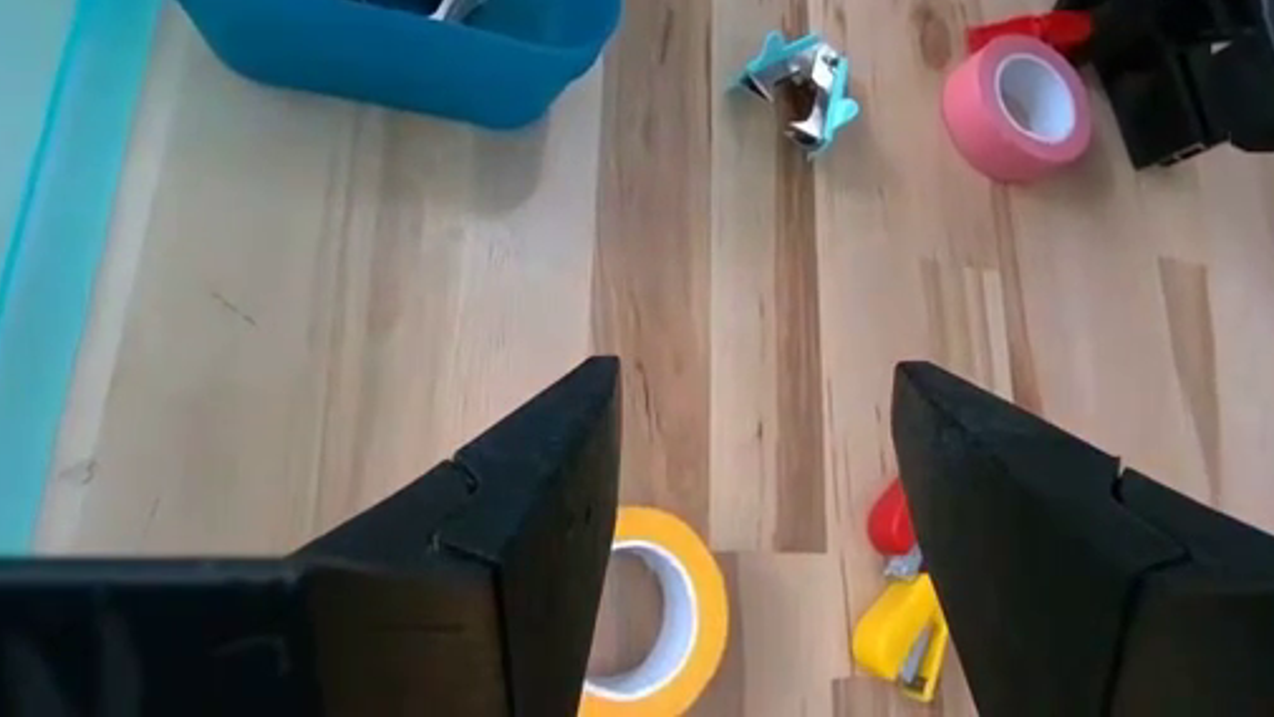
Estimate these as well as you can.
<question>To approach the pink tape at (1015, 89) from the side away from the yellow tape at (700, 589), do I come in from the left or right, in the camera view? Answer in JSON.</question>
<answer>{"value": "right"}</answer>
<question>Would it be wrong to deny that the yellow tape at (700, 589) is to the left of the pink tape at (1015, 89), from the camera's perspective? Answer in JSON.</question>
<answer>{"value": "yes"}</answer>
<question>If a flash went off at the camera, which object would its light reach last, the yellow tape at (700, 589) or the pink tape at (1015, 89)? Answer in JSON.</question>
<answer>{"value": "the pink tape"}</answer>
